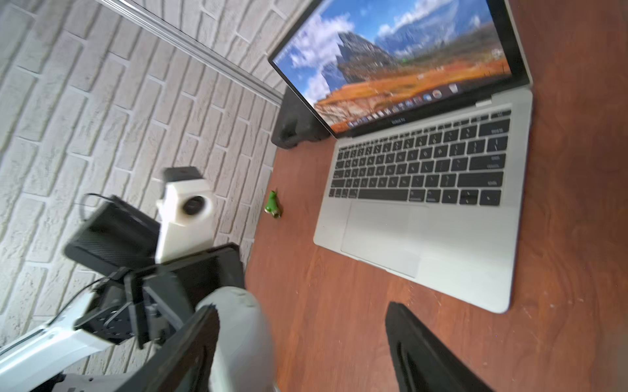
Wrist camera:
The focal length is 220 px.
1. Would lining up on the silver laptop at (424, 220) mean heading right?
yes
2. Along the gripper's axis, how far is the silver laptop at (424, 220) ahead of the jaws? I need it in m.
about 0.17 m
